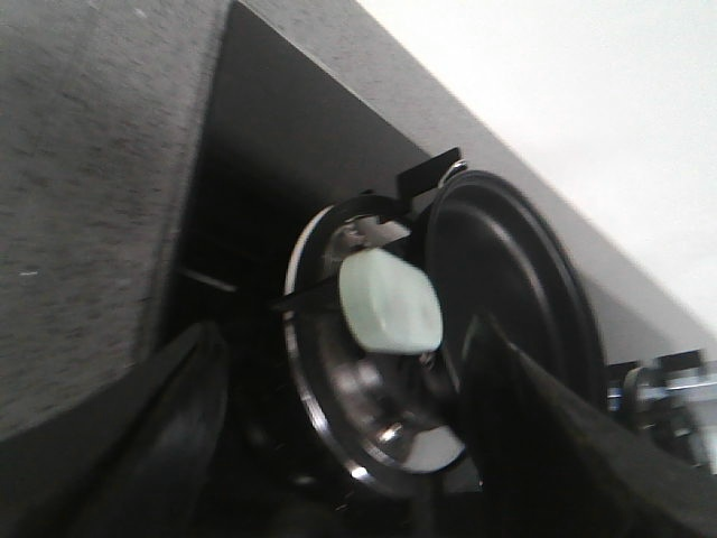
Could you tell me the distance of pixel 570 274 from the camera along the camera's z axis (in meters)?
0.346

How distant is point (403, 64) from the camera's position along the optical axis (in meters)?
0.483

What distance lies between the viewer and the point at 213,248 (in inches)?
10.59

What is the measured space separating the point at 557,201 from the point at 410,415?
1.492ft

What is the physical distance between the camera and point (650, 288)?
0.817m

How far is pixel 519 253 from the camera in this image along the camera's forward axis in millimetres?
347

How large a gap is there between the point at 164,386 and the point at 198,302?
0.561ft

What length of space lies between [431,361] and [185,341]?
14.3 cm

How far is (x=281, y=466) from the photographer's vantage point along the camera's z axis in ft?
0.838

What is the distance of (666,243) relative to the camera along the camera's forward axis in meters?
0.757

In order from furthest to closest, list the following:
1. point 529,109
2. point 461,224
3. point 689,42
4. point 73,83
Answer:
point 529,109 → point 689,42 → point 461,224 → point 73,83

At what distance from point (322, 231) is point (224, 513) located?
0.144 meters

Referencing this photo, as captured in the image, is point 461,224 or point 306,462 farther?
point 461,224

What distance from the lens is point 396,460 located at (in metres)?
0.294

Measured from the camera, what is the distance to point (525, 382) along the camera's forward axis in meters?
0.093

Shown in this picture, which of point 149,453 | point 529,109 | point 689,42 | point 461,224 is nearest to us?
point 149,453

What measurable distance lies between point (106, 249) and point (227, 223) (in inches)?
2.52

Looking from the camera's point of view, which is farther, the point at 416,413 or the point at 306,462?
the point at 416,413

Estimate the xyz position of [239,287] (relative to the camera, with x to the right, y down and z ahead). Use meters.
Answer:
(-0.059, 0.022, 0.272)

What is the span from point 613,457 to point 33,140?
23.4 cm

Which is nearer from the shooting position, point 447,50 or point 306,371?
point 306,371

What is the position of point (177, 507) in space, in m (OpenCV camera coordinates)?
(-0.030, 0.043, 0.092)

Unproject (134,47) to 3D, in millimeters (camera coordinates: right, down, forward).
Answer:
(-111, -98, 275)
